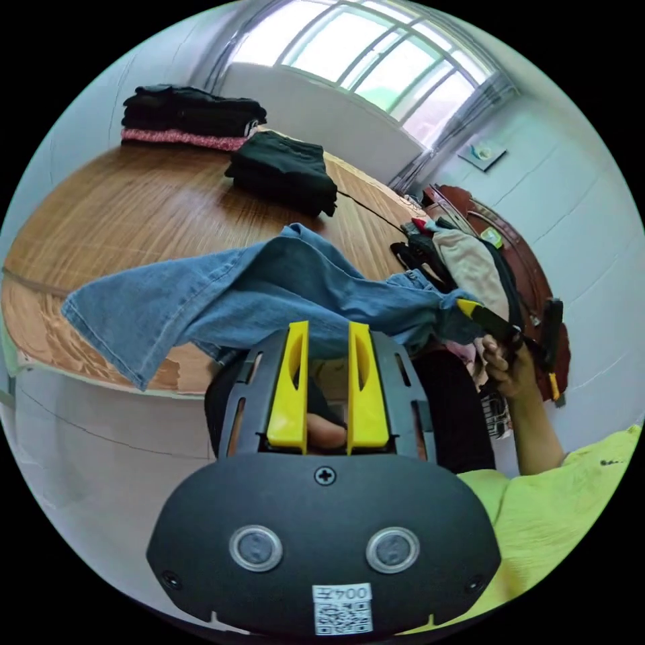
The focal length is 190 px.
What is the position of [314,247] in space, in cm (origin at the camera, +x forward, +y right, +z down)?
(36.0, -1.9, -16.1)

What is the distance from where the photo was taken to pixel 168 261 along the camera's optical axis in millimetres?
237

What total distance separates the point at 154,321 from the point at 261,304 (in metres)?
0.175

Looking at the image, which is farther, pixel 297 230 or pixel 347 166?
pixel 347 166

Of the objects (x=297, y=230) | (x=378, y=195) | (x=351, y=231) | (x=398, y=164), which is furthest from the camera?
(x=398, y=164)

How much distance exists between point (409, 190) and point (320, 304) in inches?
136.65

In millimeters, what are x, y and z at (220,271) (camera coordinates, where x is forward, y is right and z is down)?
(270, -167, -91)

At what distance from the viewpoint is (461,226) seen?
1.665 m

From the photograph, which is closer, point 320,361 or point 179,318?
point 179,318

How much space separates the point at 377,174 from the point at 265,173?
2.895m

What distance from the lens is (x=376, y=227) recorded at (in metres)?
0.893

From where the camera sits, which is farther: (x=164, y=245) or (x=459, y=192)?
(x=459, y=192)

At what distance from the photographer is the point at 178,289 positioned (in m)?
0.236

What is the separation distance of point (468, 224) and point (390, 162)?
5.220 ft

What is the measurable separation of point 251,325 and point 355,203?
39.19 inches

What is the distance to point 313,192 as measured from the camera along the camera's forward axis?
1.765 feet

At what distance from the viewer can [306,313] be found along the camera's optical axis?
12.50 inches

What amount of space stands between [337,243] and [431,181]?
319.9 centimetres

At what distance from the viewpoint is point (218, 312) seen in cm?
25.1

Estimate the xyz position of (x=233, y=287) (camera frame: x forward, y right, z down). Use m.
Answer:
(0.276, -0.143, -0.063)

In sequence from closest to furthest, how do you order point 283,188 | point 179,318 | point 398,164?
point 179,318, point 283,188, point 398,164

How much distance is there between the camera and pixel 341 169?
1261 millimetres

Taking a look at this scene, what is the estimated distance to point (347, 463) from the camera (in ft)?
0.162
